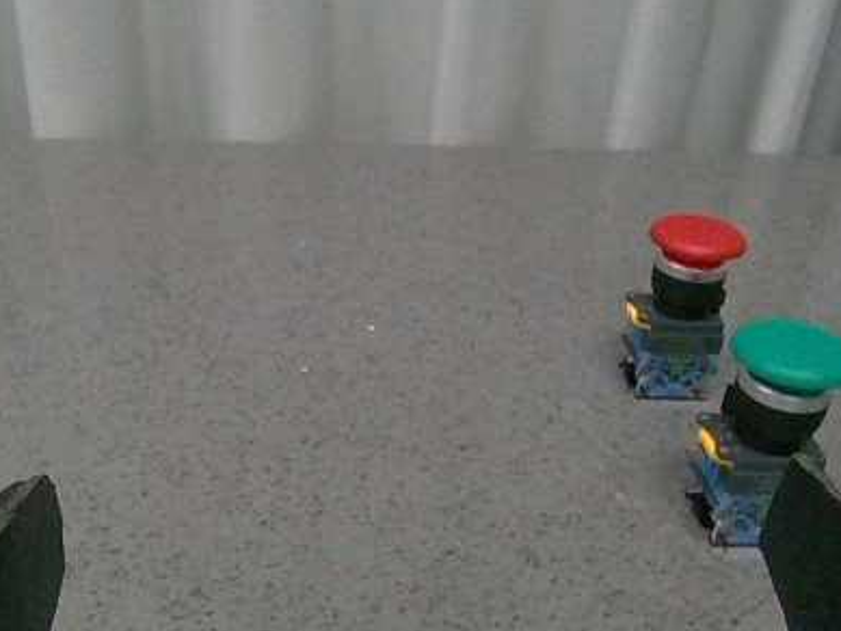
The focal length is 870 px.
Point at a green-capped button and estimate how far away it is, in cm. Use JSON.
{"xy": [801, 357], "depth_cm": 27.5}
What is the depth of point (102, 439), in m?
0.353
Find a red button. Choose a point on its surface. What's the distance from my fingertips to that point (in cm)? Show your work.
Where the fingertips would meet: pixel (409, 472), depth: about 10.2 cm
Red button: pixel (695, 238), depth: about 35.0 cm
Ahead = object depth - fingertip depth = 35.0 - 10.2 = 24.8 cm
Right of the fingertips: about 14.2 cm
Down from the fingertips: about -5.0 cm
Straight-line distance = sqrt(ahead^2 + right^2 + down^2) = sqrt(24.8^2 + 14.2^2 + (-5.0)^2) = 29.0 cm
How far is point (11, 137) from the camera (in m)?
0.691
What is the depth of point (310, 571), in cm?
29.2
